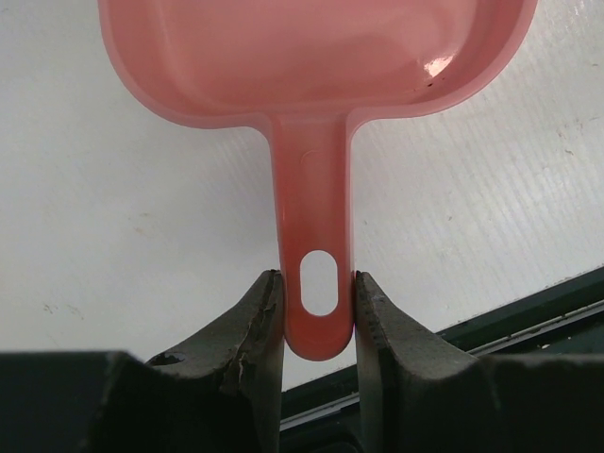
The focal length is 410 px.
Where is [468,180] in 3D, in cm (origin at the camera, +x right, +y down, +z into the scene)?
(9.0, -2.4, 21.3)

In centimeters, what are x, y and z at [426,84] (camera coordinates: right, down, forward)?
(4.4, -4.9, 14.0)

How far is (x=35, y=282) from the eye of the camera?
0.915 feet

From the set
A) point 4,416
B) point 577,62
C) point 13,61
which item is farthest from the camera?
point 13,61

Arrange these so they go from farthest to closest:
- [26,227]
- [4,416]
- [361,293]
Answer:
[26,227] > [361,293] > [4,416]

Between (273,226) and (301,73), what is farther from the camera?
(273,226)

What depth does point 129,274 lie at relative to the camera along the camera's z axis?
0.265 m

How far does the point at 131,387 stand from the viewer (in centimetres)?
3.6

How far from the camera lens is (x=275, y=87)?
0.495 ft

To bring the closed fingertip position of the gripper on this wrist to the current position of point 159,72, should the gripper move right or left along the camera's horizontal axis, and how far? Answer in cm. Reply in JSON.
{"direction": "left", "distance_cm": 6.0}

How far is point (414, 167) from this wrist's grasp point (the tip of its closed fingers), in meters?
0.099

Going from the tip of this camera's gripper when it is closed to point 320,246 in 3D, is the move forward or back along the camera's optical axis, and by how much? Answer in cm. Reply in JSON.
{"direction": "back", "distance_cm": 1.8}

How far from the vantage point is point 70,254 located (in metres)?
0.268

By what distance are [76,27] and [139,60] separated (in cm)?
11.5

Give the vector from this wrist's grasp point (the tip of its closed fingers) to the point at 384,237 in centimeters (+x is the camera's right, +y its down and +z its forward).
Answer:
(3.7, -1.5, 8.2)

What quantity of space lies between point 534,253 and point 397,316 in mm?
163

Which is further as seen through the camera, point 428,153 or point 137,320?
point 137,320

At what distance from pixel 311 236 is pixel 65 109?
187 mm

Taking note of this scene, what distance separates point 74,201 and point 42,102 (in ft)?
0.189

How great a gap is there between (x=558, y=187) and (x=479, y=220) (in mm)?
43

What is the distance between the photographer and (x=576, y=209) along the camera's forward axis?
0.684 ft

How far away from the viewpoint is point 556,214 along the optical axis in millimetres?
211

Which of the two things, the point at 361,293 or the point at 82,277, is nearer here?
the point at 361,293

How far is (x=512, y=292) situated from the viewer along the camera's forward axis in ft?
0.748

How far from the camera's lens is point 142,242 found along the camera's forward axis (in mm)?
256

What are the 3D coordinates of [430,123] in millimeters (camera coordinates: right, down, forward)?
(68, -53, 208)
